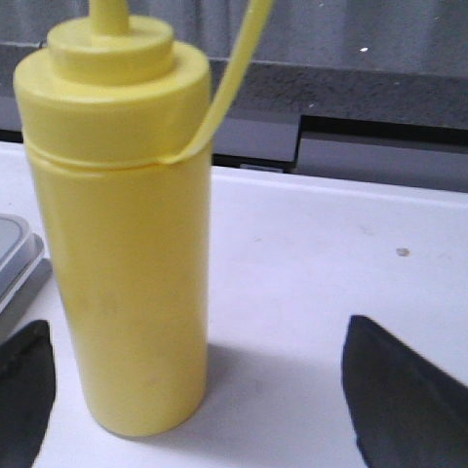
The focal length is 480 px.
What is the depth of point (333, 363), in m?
0.26
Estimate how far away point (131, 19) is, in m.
0.16
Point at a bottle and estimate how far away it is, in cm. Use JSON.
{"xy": [113, 97], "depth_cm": 13.4}
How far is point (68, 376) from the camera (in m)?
0.25
